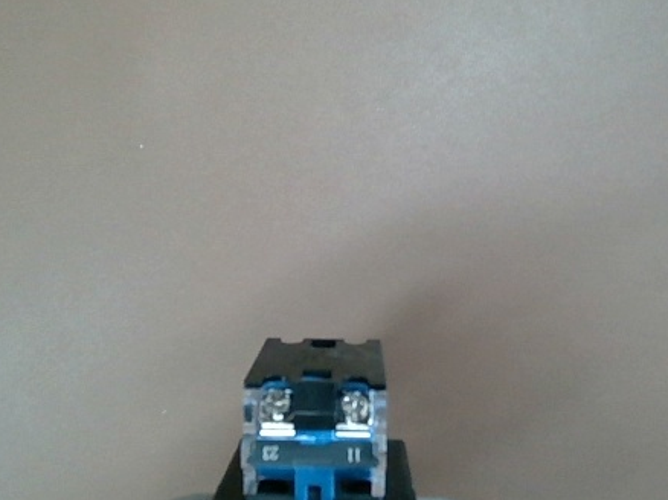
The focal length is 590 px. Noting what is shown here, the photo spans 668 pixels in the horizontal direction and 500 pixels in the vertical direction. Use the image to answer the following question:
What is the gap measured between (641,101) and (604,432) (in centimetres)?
18.6

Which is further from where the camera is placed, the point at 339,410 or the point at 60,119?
the point at 60,119

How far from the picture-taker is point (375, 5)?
32.0 cm

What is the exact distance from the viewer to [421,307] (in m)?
0.338

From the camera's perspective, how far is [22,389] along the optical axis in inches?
15.37

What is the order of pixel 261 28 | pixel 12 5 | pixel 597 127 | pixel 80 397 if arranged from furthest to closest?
pixel 80 397, pixel 12 5, pixel 261 28, pixel 597 127

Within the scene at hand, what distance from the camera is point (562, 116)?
1.020 ft

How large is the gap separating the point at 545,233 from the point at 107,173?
0.845 ft

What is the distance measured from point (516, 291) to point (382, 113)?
125 mm

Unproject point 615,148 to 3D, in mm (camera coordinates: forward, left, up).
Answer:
(308, -151, 54)

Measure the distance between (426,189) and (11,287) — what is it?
0.876 ft

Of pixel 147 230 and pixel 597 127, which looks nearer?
pixel 597 127

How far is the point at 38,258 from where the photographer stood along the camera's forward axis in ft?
1.232

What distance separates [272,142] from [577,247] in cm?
18.1

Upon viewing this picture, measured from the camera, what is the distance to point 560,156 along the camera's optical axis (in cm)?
31.4

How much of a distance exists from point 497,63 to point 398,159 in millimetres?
73

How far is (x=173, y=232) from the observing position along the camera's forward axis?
358 mm

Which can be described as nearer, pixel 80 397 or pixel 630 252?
pixel 630 252

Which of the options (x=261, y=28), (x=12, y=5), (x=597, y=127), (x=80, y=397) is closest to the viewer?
(x=597, y=127)

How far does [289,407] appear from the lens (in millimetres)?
121

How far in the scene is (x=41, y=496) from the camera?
39.9cm

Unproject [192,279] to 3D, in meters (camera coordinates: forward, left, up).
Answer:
(0.360, 0.084, -0.018)

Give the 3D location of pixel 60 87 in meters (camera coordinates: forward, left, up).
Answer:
(0.358, 0.162, 0.096)
